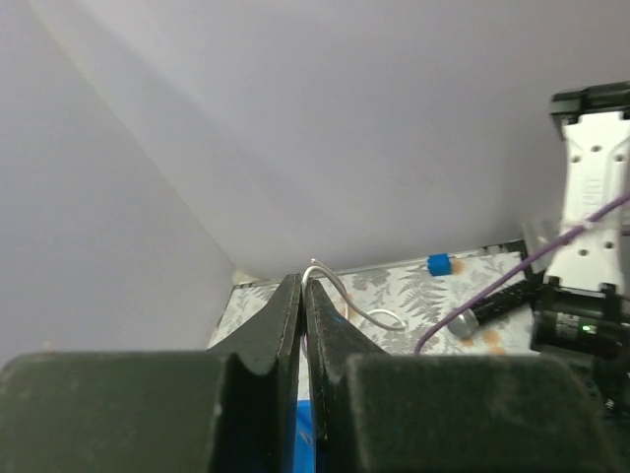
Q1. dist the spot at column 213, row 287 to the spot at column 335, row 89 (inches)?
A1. approx. 23.6 in

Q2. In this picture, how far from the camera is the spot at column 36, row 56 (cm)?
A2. approx. 68.0 cm

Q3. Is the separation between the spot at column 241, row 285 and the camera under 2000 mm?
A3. yes

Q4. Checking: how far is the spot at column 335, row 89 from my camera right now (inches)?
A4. approx. 25.6 in

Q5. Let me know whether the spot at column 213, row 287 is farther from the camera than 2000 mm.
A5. no

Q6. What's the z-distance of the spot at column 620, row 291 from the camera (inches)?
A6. approx. 14.4 in

